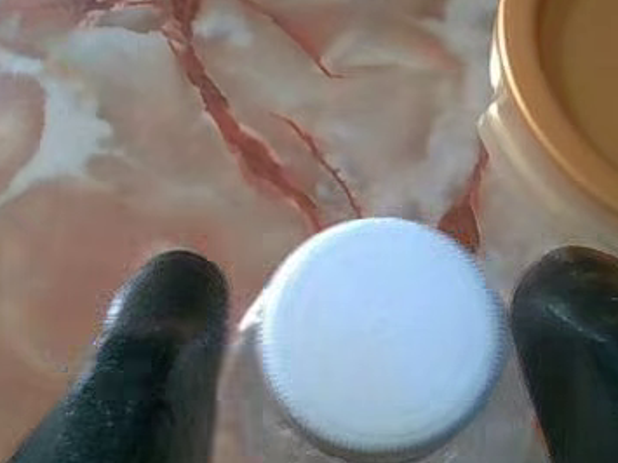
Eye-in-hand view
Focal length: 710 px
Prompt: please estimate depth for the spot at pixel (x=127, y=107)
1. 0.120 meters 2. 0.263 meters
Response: 2

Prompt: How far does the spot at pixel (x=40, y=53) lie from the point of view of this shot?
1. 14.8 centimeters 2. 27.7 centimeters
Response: 2

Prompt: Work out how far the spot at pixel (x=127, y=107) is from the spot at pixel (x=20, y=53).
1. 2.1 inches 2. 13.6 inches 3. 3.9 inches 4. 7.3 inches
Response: 1

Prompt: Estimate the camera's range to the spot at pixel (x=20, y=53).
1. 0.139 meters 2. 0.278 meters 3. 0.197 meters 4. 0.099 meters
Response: 2

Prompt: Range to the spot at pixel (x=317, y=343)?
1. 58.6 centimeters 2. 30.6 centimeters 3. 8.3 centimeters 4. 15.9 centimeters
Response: 3

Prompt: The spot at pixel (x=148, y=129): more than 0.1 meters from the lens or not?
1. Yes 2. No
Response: 1

